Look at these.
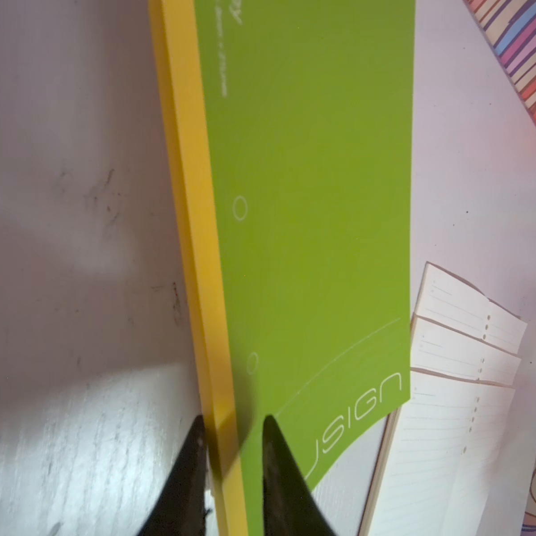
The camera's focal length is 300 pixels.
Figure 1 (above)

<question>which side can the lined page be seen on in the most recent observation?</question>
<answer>right</answer>
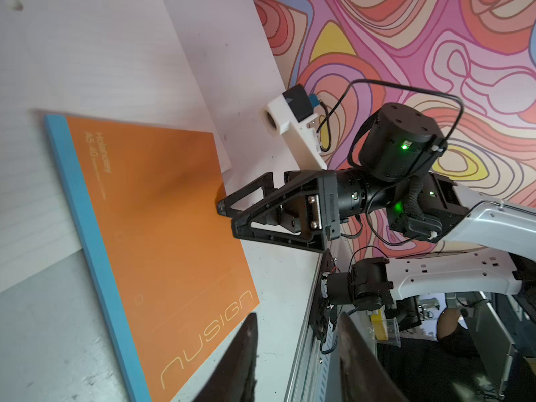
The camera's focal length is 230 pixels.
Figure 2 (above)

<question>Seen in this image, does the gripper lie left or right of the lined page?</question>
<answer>right</answer>
